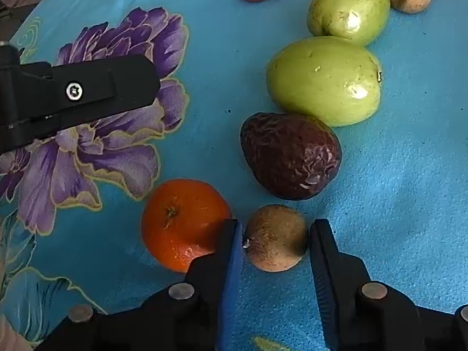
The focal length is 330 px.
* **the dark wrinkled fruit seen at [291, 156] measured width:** 0.039 m.
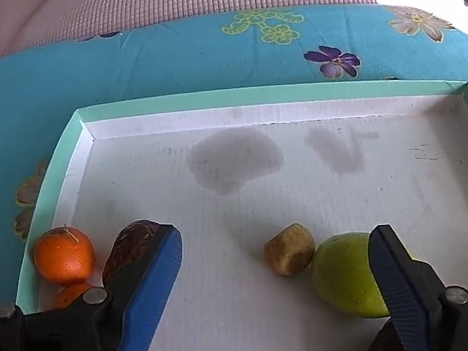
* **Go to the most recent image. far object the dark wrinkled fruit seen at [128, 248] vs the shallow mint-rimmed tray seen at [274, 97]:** The shallow mint-rimmed tray.
